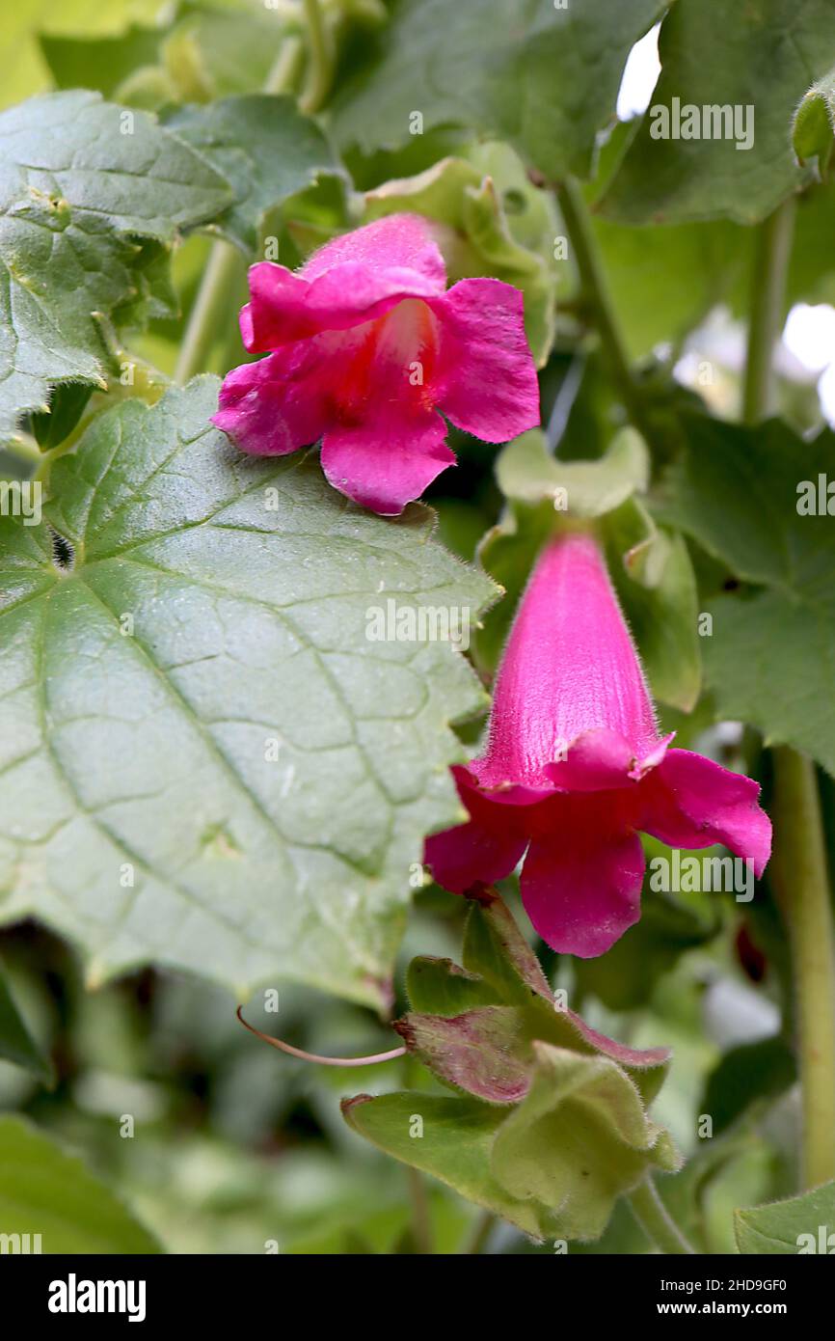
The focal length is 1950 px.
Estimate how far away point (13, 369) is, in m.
0.25
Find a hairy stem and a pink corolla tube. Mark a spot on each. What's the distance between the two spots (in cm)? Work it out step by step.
Hairy stem: at (601, 301), depth: about 35.4 cm
Pink corolla tube: at (583, 766), depth: about 23.8 cm
Offset in the image plane: about 8.0 cm
Depth offset = 35.4 - 23.8 = 11.6 cm
Distance = sqrt(offset in the image plane^2 + depth offset^2) = sqrt(8.0^2 + 11.6^2) = 14.1 cm
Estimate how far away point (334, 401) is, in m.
0.26
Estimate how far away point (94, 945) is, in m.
0.21
